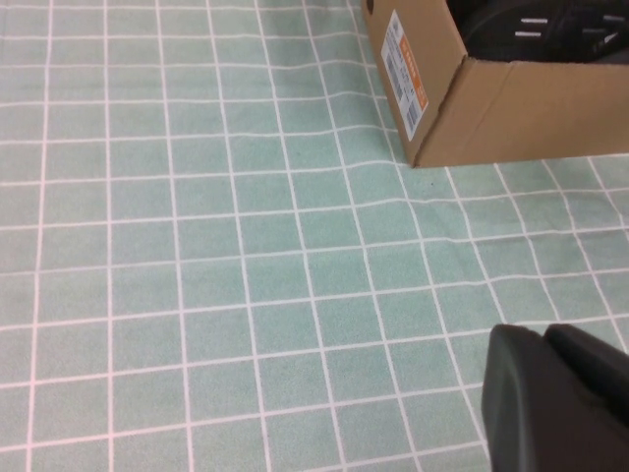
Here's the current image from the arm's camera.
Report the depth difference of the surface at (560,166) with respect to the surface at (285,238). 7.2 centimeters
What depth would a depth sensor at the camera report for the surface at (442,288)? 44.5 centimeters
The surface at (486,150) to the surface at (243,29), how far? 24.8 centimeters
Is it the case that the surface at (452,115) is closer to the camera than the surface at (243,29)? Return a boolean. true
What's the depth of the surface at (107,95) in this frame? 49.4 centimeters
